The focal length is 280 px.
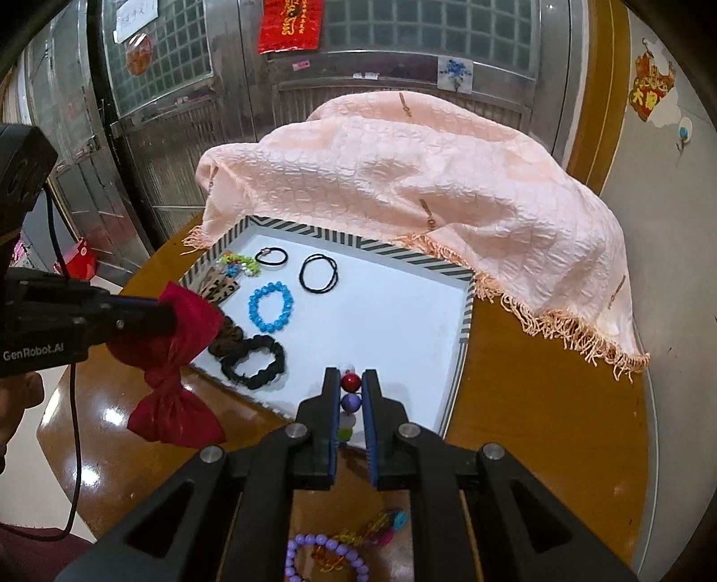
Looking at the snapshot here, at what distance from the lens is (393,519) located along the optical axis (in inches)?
6.61

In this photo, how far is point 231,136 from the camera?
2.237 ft

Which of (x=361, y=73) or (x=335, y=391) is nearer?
(x=335, y=391)

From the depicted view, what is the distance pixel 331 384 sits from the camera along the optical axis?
10.5 centimetres

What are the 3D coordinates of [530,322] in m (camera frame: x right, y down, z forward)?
(0.234, 0.021, 0.291)

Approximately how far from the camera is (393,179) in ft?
1.241

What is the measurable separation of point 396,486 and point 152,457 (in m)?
0.275

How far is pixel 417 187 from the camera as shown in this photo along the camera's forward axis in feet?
1.161

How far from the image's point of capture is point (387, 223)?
400mm

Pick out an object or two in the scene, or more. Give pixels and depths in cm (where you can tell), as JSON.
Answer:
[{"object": "red bow", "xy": [179, 353], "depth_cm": 14.7}, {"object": "table", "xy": [551, 425], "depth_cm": 21.0}, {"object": "purple bracelet", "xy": [326, 559]}]

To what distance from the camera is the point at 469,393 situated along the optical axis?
0.246m

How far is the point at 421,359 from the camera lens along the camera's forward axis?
26.9 cm

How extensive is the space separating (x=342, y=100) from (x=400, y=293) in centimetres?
47.7

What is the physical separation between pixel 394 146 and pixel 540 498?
46.3 centimetres

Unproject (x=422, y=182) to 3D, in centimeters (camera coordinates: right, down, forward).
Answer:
(10.7, -17.3, 34.7)

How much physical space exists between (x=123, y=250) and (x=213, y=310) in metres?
1.918

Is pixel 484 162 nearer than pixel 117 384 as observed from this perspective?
No

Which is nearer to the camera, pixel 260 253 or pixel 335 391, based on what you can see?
pixel 335 391
